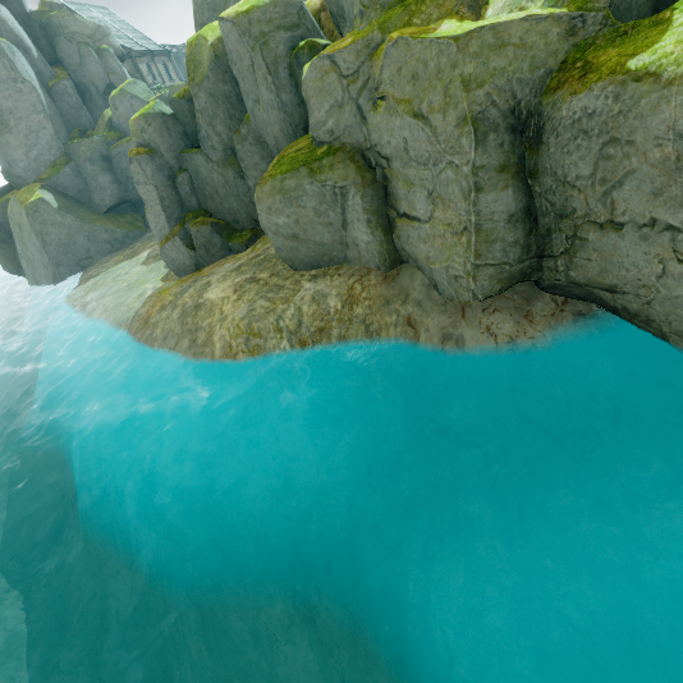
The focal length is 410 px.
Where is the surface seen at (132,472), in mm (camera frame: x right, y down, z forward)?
(-5921, 3680, 11736)

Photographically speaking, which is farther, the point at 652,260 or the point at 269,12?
the point at 269,12

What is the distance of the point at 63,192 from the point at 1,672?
2665 cm

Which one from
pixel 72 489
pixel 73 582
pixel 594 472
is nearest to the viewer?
pixel 594 472

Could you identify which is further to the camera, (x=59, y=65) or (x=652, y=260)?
(x=59, y=65)

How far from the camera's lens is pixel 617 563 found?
5805 millimetres

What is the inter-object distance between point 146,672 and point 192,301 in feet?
36.0

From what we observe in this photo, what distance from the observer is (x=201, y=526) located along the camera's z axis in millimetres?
10462

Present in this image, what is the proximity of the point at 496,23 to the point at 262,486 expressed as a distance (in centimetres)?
1005

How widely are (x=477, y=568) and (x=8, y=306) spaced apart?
193 feet

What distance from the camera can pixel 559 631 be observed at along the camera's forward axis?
231 inches

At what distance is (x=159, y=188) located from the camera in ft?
49.6

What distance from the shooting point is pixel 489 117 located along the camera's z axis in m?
6.02

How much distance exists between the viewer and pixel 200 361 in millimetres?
11380

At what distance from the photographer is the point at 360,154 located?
8.90m

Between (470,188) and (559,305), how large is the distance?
3.00 metres

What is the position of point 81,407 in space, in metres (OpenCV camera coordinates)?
(-9.35, 2.33, 14.78)

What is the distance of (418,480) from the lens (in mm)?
8470

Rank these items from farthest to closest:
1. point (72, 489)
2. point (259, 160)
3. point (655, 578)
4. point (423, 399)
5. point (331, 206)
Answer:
point (72, 489)
point (259, 160)
point (331, 206)
point (423, 399)
point (655, 578)

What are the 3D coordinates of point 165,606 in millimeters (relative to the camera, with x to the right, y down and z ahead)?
(-4671, 7014, 11164)

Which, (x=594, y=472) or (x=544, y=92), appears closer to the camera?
(x=544, y=92)

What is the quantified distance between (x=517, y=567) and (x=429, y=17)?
9.39m

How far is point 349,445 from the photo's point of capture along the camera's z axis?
9.52 metres
